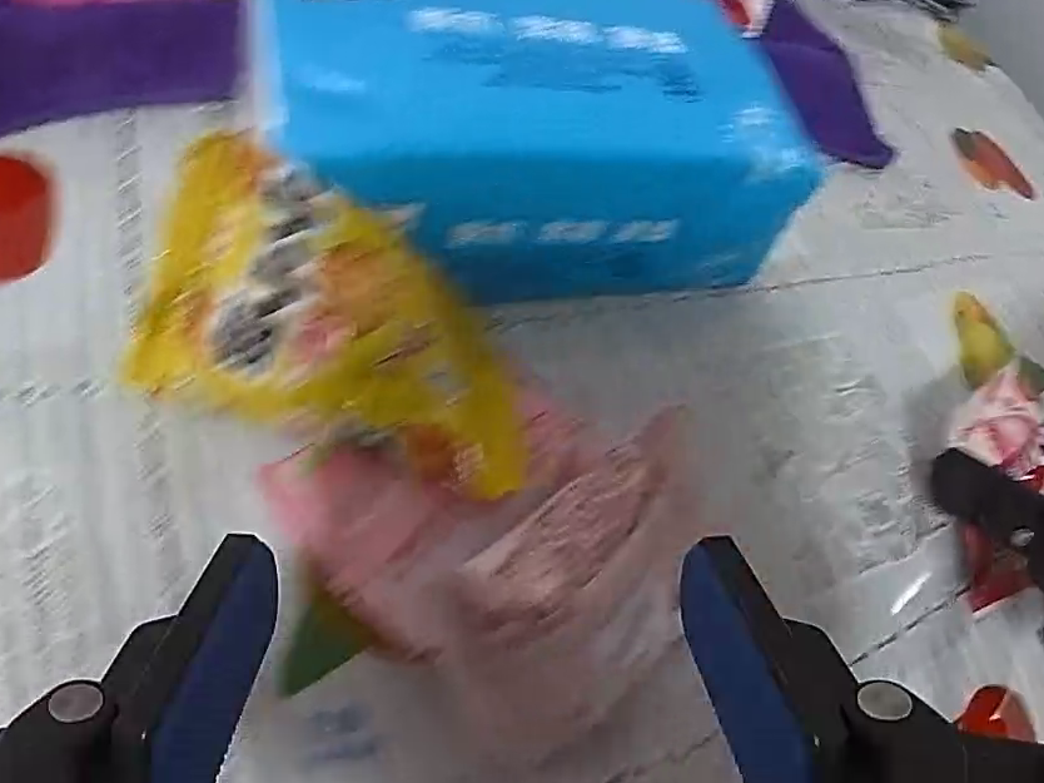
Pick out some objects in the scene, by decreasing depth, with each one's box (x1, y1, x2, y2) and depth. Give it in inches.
yellow snack bag: [124, 133, 527, 500], 5.6 in
pink plastic package: [260, 390, 699, 763], 5.4 in
pink snack package: [437, 408, 700, 762], 5.4 in

